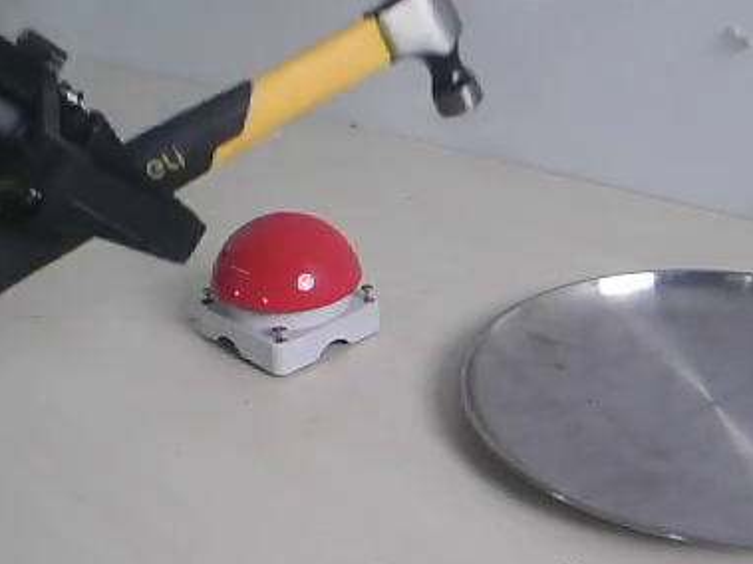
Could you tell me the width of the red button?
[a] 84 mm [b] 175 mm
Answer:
a
